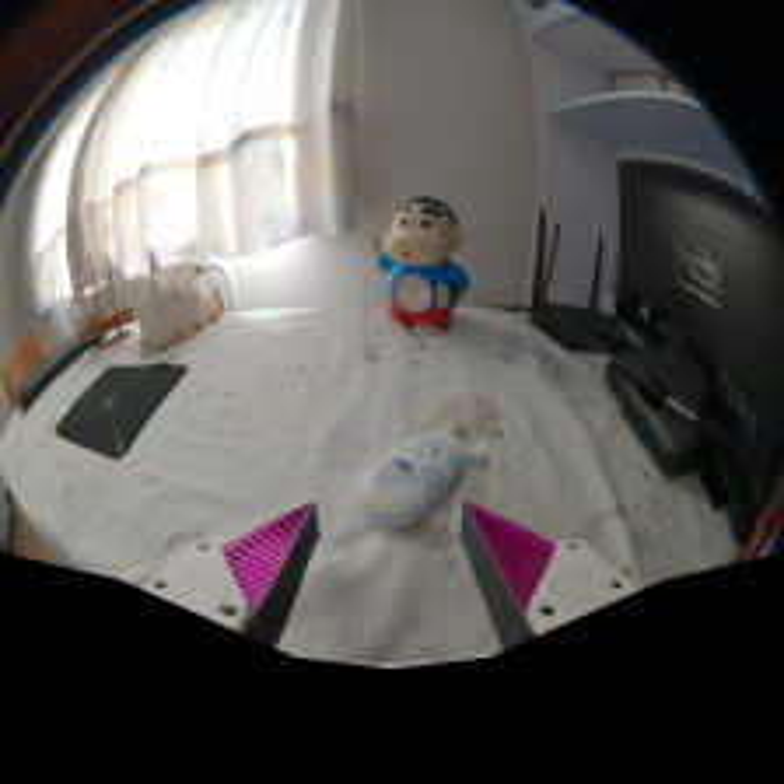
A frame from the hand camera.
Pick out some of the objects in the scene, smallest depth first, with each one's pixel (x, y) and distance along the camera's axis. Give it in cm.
- white computer mouse: [414, 477]; 24.4 cm
- white fabric bag: [176, 302]; 45.3 cm
- cartoon figurine clock: [425, 285]; 45.6 cm

